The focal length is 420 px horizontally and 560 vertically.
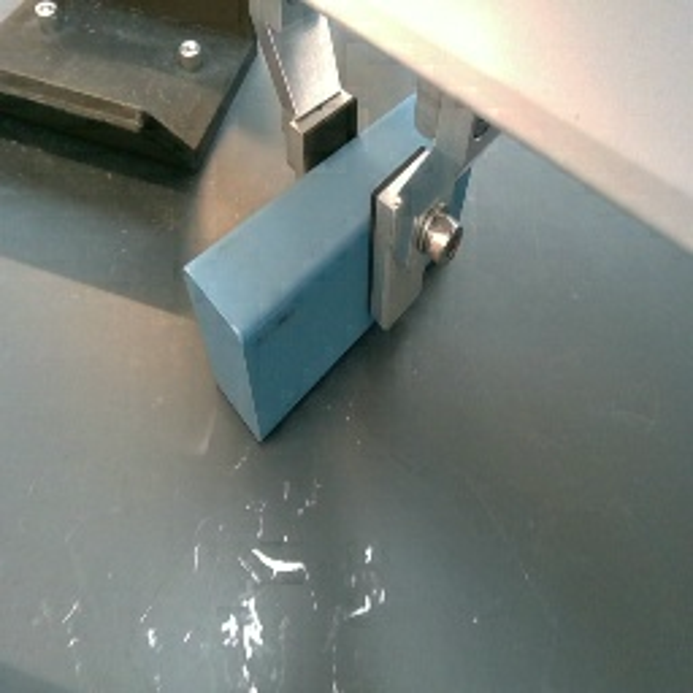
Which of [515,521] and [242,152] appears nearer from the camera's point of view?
[515,521]

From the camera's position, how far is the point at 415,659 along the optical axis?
0.360ft

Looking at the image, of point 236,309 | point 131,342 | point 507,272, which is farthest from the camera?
point 507,272

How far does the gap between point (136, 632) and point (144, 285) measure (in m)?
0.088

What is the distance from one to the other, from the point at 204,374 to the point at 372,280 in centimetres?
6.1

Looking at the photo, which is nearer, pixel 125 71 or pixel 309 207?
pixel 309 207

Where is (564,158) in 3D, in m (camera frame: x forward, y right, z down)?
(0.064, 0.035, -0.022)

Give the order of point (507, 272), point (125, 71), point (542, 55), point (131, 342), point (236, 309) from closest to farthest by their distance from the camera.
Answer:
point (542, 55)
point (236, 309)
point (131, 342)
point (507, 272)
point (125, 71)

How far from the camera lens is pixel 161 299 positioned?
0.499ft

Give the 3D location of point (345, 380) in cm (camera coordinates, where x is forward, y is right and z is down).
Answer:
(14.3, 0.2, 0.9)

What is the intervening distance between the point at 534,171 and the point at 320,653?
17.8 cm

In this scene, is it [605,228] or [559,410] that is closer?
[559,410]

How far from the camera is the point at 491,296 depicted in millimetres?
163

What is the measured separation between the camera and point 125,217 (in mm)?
167

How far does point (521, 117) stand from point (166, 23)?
0.214m

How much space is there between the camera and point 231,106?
0.663ft

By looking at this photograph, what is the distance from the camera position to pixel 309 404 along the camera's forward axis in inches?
5.45

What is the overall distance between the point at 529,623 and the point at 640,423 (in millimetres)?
70

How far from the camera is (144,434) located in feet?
0.428

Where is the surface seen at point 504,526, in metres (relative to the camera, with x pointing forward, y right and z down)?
(0.126, 0.050, 0.040)

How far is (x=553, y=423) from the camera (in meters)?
0.142

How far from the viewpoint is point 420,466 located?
0.132 metres

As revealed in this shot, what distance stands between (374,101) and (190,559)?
177 mm
